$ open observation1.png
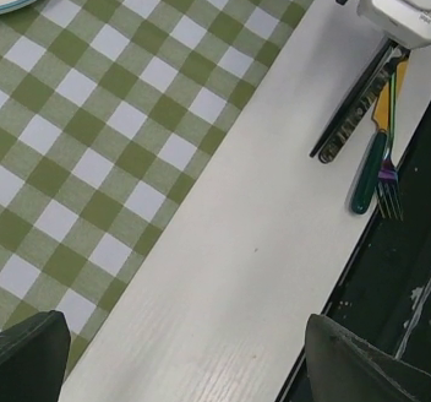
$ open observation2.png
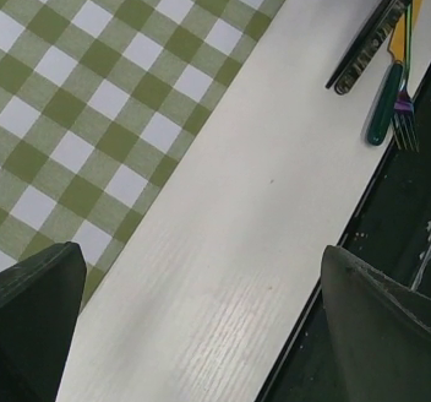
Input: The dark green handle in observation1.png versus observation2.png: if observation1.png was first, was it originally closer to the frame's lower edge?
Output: yes
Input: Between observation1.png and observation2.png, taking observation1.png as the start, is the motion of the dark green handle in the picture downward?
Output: no
